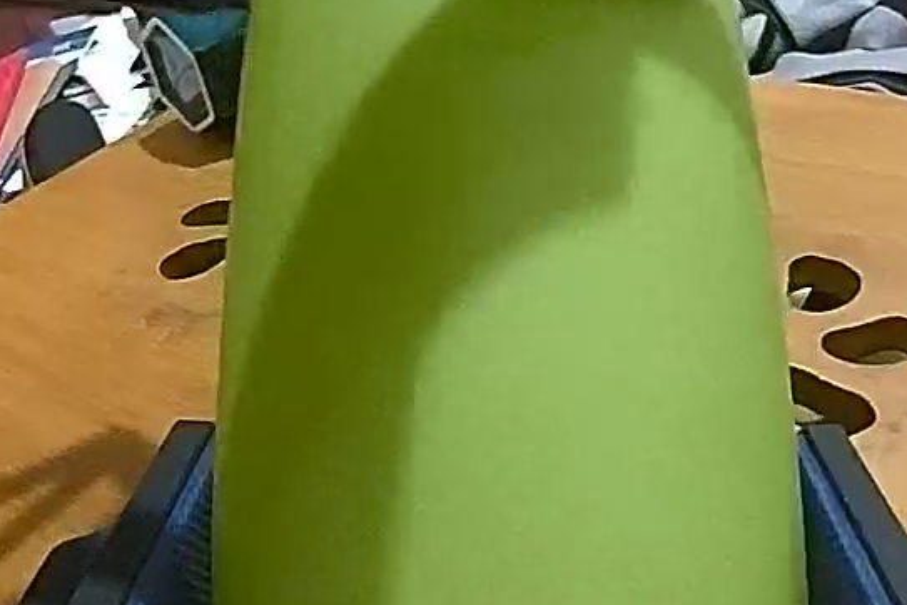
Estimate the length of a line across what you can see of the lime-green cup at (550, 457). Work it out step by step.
Real size ~ 5.5 cm
Opposite edges: (220, 456), (793, 459)
Size in the image = sqrt((793 - 220)**2 + (459 - 456)**2) = 573 px
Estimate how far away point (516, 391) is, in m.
0.085
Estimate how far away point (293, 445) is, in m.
0.089
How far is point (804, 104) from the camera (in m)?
0.346
